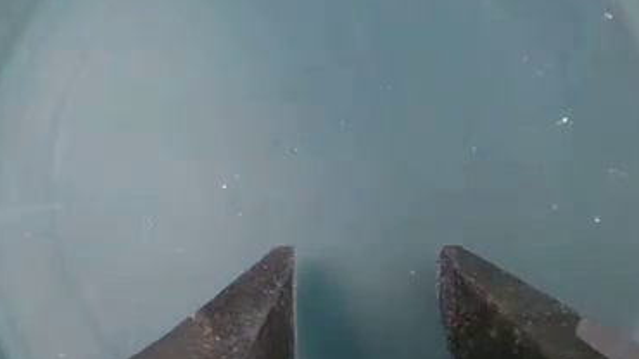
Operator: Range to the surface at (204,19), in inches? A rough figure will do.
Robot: 6 inches from the camera.
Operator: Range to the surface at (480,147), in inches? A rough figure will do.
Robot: 5 inches from the camera.
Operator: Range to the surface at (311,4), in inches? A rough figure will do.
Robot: 6 inches from the camera.
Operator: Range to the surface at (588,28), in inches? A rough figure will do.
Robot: 5 inches from the camera.
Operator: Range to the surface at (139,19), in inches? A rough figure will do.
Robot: 6 inches from the camera.
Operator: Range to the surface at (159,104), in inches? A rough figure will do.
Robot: 6 inches from the camera.
